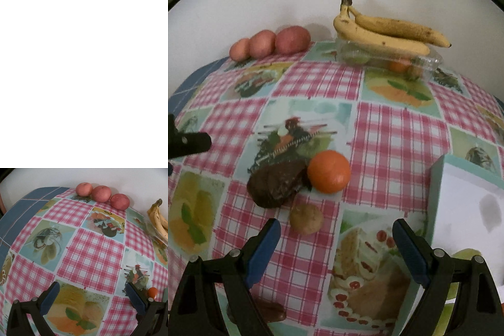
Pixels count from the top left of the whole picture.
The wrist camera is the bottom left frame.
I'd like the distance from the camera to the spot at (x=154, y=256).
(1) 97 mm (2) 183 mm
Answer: 2
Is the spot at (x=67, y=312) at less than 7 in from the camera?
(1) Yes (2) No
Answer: 1
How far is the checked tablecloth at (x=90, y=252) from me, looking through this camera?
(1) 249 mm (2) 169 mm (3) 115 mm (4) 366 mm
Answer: 2
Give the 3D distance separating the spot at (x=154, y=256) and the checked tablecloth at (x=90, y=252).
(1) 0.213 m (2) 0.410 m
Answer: 1
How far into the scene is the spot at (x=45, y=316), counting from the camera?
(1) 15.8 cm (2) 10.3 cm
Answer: 2
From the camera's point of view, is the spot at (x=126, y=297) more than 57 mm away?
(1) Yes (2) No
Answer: 1
